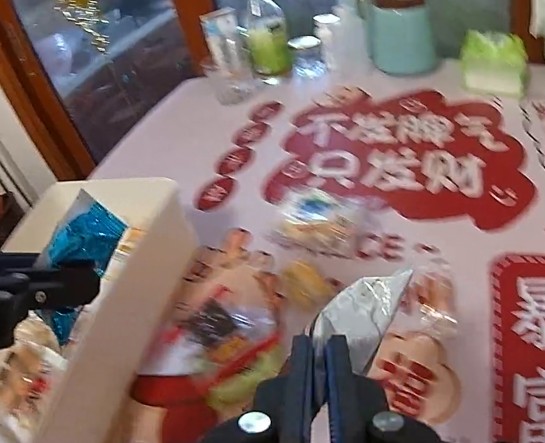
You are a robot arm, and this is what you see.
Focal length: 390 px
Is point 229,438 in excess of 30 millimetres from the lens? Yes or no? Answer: yes
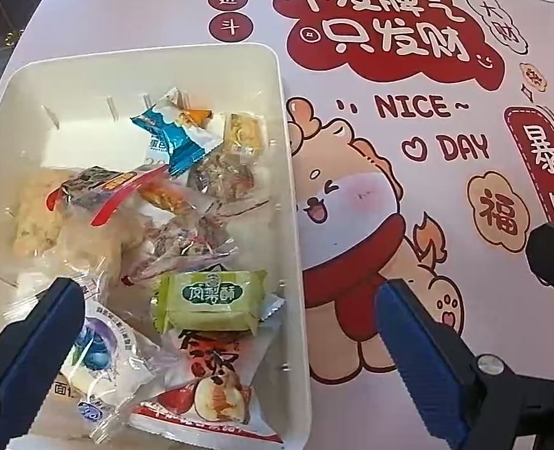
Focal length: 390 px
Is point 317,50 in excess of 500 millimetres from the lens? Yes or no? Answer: no
